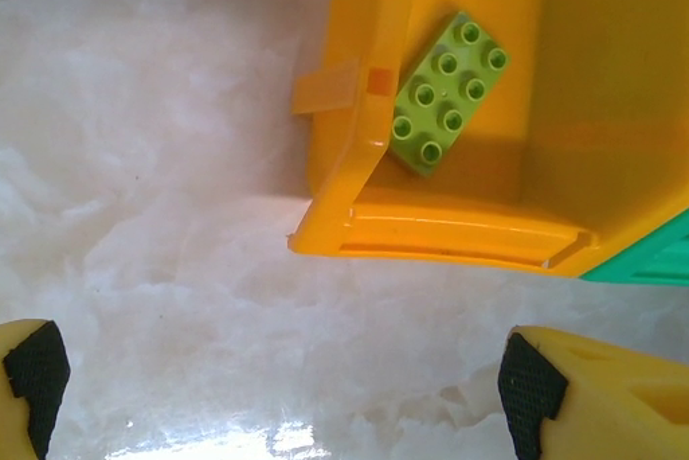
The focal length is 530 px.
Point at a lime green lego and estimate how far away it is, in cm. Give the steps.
Location: (449, 85)
Edges: (398, 156), (485, 31)
Span in the image = √((485 − 398)² + (156 − 31)²) = 152 px
True span ≈ 6.4 cm
Depth = focal length × true span / span in the image = 530 × 6.4 / 152 = 22.3 cm
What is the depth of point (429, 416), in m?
0.231
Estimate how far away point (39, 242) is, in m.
0.191
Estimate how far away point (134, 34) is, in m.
0.197
